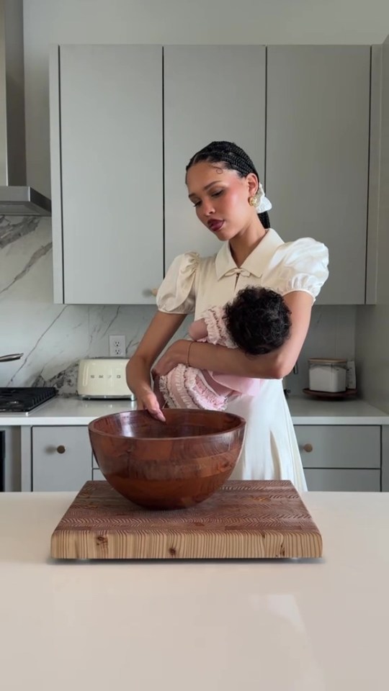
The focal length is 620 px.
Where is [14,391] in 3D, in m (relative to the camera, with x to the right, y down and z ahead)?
(-0.73, 0.19, 2.51)

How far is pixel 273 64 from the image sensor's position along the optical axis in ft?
7.38

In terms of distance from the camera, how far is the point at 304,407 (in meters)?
2.37

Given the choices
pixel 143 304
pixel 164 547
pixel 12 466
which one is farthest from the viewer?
pixel 143 304

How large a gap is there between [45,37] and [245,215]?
1727mm

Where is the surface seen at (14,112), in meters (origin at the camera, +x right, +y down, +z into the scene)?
(-0.70, -0.91, 2.40)

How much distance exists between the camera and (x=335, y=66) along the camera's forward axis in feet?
7.38

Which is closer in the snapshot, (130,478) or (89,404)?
(130,478)

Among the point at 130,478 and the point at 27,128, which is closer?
the point at 130,478

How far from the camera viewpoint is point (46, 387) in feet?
8.64

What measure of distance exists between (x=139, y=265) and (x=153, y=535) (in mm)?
1617

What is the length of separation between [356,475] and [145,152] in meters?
1.40

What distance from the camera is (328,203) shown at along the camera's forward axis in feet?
7.54

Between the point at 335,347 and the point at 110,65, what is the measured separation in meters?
1.44

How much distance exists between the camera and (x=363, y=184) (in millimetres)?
2287

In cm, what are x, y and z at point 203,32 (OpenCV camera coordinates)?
(4, -129, 256)

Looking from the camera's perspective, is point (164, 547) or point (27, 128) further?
point (27, 128)

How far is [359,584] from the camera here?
754 millimetres

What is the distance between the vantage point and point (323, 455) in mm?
2182

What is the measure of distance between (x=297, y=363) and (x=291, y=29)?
140 cm

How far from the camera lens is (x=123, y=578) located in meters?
0.77

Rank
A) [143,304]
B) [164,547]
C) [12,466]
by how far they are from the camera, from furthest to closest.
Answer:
[143,304] > [12,466] > [164,547]

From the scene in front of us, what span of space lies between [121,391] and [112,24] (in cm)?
152
